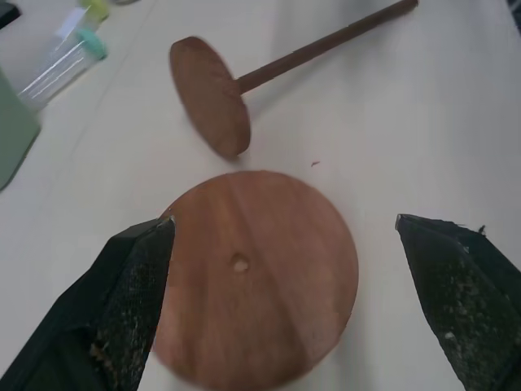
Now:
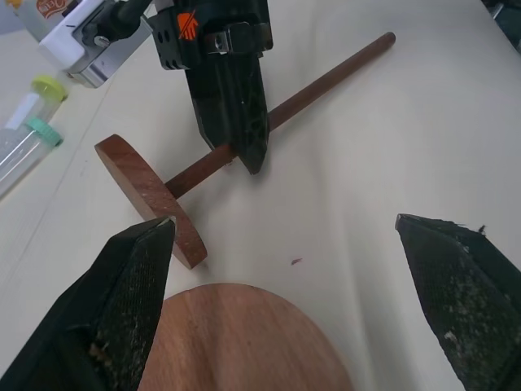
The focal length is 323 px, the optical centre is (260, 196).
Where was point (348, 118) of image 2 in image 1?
[368, 64]
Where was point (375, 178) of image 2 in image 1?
[385, 112]
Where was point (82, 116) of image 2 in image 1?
[125, 35]
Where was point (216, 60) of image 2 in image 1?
out of view
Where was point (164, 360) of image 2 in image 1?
[211, 218]
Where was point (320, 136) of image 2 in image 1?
[344, 76]
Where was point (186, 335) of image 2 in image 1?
[229, 202]
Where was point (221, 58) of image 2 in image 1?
out of view
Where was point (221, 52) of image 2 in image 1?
out of view
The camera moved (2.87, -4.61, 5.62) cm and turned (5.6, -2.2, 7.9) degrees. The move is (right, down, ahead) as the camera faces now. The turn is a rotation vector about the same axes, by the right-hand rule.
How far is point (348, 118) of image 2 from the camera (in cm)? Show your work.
Match in image 1: (368, 64)
Lens distortion: small
Corrected for the turn = (368, 64) rotated by (-5.6, 2.2, -7.9) degrees = (361, 84)
Disparity in y = 84 − 118 = -34 px
Pixels from centre = 84 − 196 = -112 px
Depth = (focal length × move down − pixels from centre × move ahead) ÷ disparity = (323 × (-4.61) − (-112) × 5.62) ÷ (-34) = (-1489.03 − (-629.44)) ÷ (-34) = -859.59 ÷ (-34) = 25.3 cm
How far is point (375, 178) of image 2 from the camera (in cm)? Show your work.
Match in image 1: (385, 112)
Lens distortion: small
Corrected for the turn = (385, 112) rotated by (-5.6, 2.2, -7.9) degrees = (386, 127)
Disparity in y = 127 − 178 = -51 px
Pixels from centre = 127 − 196 = -69 px
Depth = (focal length × move down − pixels from centre × move ahead) ÷ disparity = (323 × (-4.61) − (-69) × 5.62) ÷ (-51) = (-1489.03 − (-387.78)) ÷ (-51) = -1101.25 ÷ (-51) = 21.6 cm
